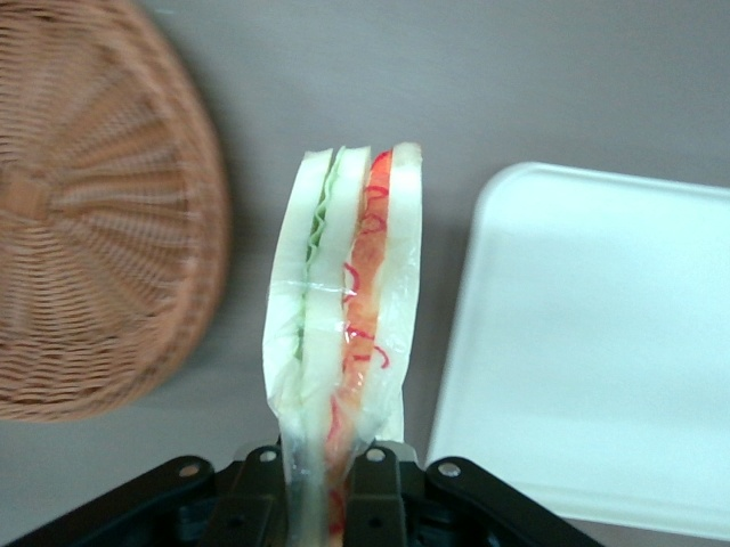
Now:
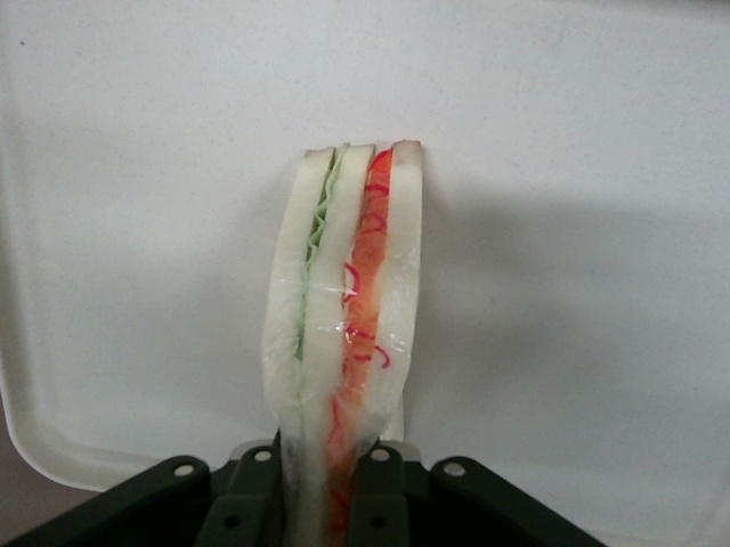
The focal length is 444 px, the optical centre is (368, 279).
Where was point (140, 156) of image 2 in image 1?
[562, 291]
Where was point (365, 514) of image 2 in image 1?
on the gripper
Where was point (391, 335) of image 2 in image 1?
moved
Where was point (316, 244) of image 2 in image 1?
moved
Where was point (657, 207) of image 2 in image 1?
out of view
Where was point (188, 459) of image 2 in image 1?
on the gripper
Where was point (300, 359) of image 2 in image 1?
moved
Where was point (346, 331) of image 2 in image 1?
moved
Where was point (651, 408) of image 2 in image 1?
out of view
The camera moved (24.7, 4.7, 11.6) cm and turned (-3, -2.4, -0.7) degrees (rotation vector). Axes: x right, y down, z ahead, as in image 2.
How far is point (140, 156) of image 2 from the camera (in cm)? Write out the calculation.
Match in image 1: (562, 291)
Lens distortion: small
Without the rotation = (562, 291) rotated by (3, 2.4, 0.7) degrees = (585, 270)
Parallax in x = 585 - 140 = 445 px
Pixels from centre = 585 - 368 = 217 px
Depth = (focal length * move right - pixels from centre * move ahead) / parallax = (444 * 24.7 - 217 * 11.6) / 445 = (10966.8 - 2517.2) / 445 = 8449.6 / 445 = 19.0 cm
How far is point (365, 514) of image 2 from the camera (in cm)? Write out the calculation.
Match in image 1: it moves with the camera, so can't triangulate
Depth ~ 8.8 cm
